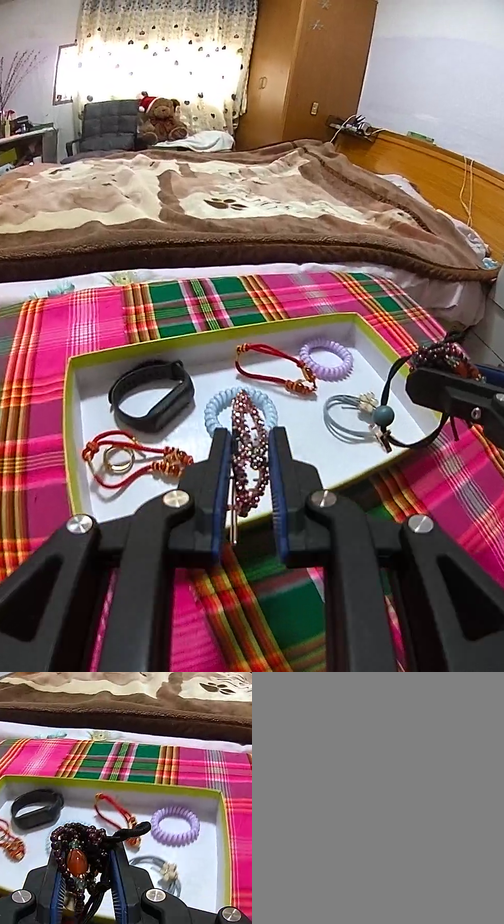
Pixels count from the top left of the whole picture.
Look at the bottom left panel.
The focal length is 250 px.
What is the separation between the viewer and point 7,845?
24.9 centimetres

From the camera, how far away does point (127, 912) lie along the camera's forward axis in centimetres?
7.6

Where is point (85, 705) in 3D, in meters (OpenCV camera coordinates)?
(-0.090, -0.218, 0.555)

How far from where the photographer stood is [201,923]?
0.074m

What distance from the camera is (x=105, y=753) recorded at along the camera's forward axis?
0.387m

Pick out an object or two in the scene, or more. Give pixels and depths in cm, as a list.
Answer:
- amber stone [77,864]: 10.4 cm

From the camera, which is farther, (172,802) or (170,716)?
(170,716)

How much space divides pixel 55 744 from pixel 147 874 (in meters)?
0.366

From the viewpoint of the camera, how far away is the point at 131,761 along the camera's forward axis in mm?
367

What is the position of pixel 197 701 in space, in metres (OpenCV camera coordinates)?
(0.212, -0.271, 0.661)

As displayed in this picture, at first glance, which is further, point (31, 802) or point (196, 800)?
point (31, 802)

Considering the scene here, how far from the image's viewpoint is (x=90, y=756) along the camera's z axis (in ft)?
1.258

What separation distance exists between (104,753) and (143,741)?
0.465 ft

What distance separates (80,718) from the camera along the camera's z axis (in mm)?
549

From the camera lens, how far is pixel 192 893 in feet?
0.695

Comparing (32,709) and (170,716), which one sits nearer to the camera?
(170,716)

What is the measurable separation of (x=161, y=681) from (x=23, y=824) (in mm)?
759

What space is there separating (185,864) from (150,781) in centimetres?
13.1
